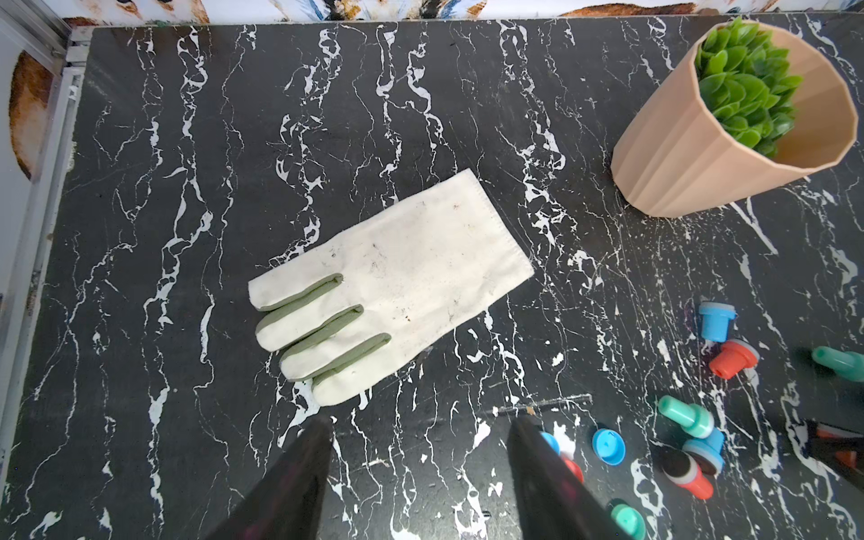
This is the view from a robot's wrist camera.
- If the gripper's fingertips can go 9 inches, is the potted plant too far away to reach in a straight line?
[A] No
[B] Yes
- B
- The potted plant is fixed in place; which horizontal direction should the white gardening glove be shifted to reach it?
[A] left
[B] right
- B
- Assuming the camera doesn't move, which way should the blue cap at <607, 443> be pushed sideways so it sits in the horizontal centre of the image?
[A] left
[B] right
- A
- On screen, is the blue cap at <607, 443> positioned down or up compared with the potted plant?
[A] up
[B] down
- B
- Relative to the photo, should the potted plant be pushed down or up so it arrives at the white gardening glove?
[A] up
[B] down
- B
